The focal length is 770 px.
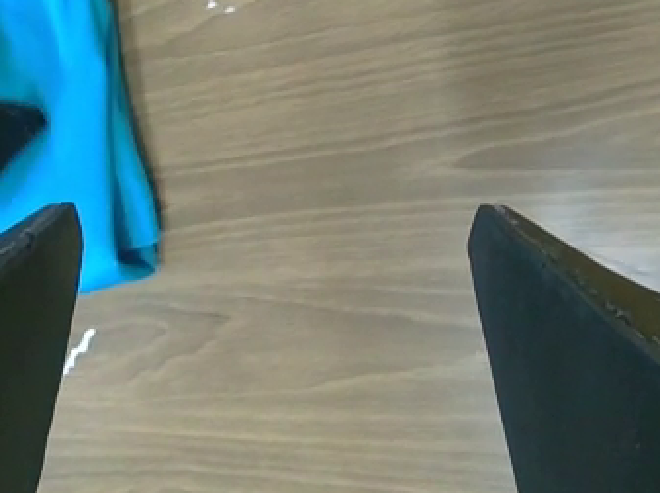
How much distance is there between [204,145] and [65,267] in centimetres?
22.7

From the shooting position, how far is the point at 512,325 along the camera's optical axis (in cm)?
13.3

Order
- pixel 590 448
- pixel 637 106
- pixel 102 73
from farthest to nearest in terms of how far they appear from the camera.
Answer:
pixel 102 73, pixel 637 106, pixel 590 448

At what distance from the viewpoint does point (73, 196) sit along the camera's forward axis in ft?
1.224

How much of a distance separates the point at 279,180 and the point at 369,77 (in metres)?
0.059

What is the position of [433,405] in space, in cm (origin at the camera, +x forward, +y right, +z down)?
(33.9, 4.3, 6.4)

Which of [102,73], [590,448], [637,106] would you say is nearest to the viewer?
[590,448]

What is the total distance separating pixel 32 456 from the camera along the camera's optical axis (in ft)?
0.388

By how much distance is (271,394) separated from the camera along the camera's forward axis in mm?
376

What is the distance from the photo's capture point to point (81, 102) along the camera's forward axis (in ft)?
1.209

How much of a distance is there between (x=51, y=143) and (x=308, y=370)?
6.57 inches

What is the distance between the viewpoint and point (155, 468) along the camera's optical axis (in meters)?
0.413

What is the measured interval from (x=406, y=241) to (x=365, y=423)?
8.9 centimetres

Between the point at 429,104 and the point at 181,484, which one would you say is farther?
the point at 181,484

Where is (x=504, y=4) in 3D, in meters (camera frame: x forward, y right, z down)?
(0.287, 0.063, -0.090)

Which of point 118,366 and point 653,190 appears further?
point 118,366

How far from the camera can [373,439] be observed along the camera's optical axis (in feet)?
1.170

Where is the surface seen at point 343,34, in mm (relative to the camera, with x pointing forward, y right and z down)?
(313, 5, -88)

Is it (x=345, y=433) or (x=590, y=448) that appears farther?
(x=345, y=433)

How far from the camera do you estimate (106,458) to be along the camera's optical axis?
42.8 cm

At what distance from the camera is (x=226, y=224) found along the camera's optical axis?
0.354 meters

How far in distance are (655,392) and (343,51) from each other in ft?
0.815
